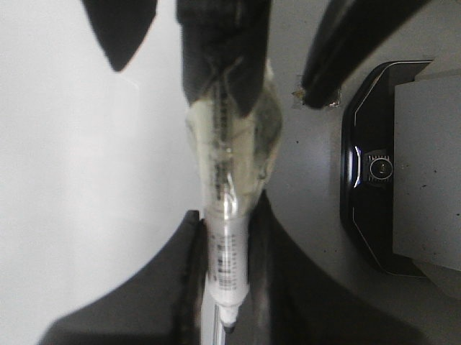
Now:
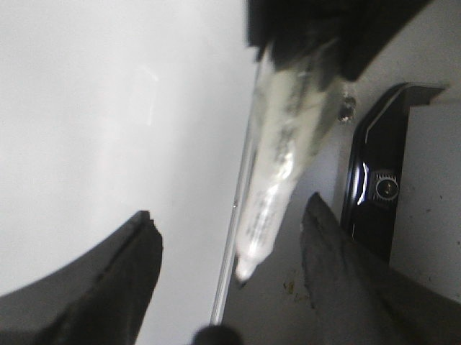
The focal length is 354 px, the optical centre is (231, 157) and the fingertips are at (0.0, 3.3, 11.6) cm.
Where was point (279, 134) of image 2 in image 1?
[215, 170]
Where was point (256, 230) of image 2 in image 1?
[223, 274]
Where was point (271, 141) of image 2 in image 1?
[210, 178]
